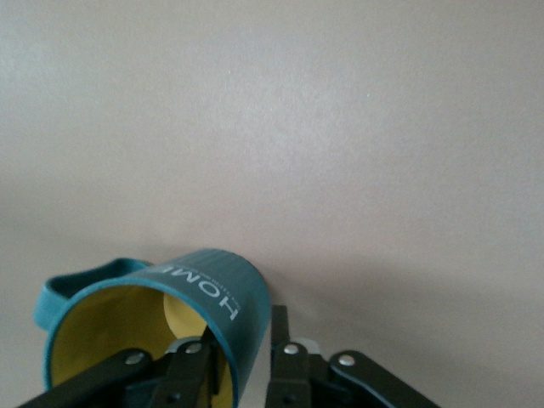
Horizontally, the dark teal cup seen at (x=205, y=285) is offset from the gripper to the left.
